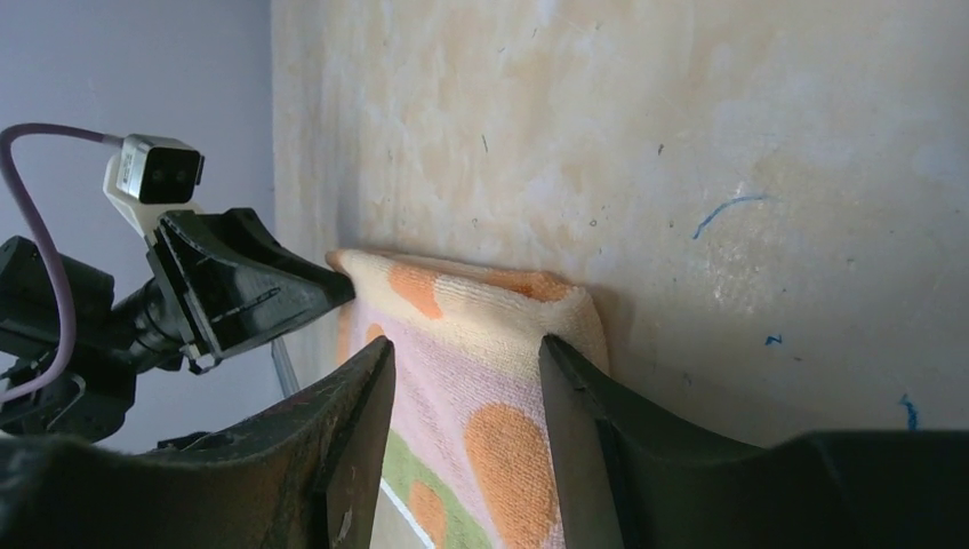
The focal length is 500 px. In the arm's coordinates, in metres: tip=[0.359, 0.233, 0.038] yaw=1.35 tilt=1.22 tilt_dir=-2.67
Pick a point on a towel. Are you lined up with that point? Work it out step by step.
Towel: pixel (465, 317)
Where the gripper would land if lowered vertically: (514, 341)
Error right in the image ~ -0.029 m
Error up in the image ~ 0.005 m
Image right, in the arm's axes = (cos(yaw), sin(yaw)) = (cos(1.35), sin(1.35)) = (0.219, 0.976)
Image up, in the arm's axes = (-sin(yaw), cos(yaw)) = (-0.976, 0.219)
Move = error right * image right + error up * image up = -0.029 * (0.219, 0.976) + 0.005 * (-0.976, 0.219) = (-0.011, -0.027) m
Goal = tip + move = (0.359, 0.233) + (-0.011, -0.027) = (0.348, 0.206) m
Distance to move = sqrt((-0.011)**2 + (-0.027)**2) = 0.029 m
Lined up (within 0.02 m)? 0.029 >= 0.02, so no
